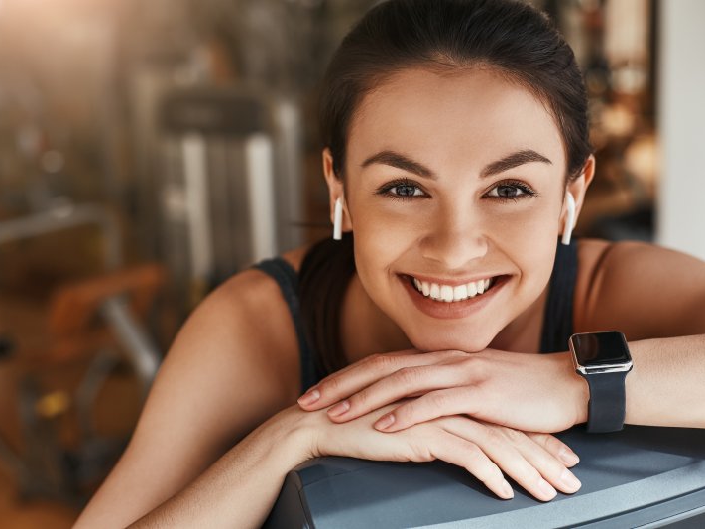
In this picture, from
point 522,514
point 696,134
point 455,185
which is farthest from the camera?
point 696,134

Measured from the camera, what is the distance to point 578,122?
3.22 ft

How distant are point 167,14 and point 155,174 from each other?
220 cm

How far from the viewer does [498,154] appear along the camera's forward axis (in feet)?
2.81

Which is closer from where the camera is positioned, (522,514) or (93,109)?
(522,514)

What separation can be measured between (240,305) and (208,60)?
5337 millimetres

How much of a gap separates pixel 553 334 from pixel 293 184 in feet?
7.94

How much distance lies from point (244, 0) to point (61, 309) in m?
4.76

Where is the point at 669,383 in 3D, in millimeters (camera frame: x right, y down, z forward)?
(305, 114, 850)

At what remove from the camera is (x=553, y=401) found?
32.0 inches

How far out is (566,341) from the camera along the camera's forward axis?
1206 millimetres

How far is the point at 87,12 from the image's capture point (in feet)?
20.1

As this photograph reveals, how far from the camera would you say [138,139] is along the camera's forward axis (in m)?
5.07

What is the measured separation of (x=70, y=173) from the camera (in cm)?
590

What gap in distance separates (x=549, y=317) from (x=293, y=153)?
7.90 feet

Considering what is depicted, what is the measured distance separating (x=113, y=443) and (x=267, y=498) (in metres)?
2.30

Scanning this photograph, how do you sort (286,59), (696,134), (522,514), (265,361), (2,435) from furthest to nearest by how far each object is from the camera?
1. (286,59)
2. (2,435)
3. (696,134)
4. (265,361)
5. (522,514)

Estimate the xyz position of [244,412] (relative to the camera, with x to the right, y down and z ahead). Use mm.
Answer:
(-134, 184, 1094)

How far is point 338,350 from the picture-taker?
1.18 m

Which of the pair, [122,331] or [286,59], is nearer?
[122,331]

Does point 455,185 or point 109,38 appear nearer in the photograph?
point 455,185

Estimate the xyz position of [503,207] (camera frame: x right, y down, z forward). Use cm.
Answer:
(15, -6, 88)

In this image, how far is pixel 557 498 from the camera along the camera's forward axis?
2.15 ft
